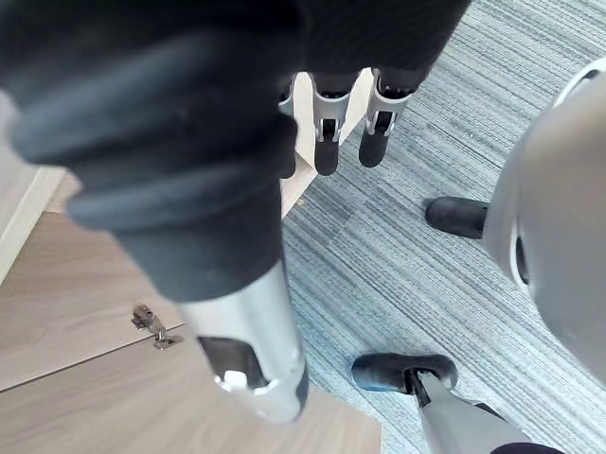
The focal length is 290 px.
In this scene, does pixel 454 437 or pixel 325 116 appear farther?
pixel 454 437

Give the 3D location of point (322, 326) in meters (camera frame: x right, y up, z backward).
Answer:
(0.059, -0.190, -0.617)

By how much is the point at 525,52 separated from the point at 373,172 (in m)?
0.344

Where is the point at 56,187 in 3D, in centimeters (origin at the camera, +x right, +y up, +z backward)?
(-19.9, 4.3, -23.7)

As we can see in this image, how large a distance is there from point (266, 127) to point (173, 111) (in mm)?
18

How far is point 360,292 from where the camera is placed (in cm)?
59.7

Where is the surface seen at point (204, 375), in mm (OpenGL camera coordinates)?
(-168, -253, -530)

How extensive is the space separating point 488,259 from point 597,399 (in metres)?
0.296

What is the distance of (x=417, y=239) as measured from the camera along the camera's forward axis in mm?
569

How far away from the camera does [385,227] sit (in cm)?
58.6

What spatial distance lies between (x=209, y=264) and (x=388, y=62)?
6.7cm

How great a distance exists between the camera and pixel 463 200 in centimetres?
53.1

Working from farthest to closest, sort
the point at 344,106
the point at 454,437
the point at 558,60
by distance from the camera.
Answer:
the point at 558,60, the point at 454,437, the point at 344,106

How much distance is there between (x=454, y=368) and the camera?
538 millimetres

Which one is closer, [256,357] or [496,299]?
[256,357]

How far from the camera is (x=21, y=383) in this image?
1.052 feet

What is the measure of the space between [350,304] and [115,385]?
1.392ft

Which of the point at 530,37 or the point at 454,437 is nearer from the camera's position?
the point at 454,437

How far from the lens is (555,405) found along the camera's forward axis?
49.6 cm

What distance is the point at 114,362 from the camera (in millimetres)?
413

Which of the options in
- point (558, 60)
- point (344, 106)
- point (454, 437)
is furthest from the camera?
point (558, 60)

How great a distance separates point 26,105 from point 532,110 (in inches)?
27.66

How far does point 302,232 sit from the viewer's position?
0.638 metres
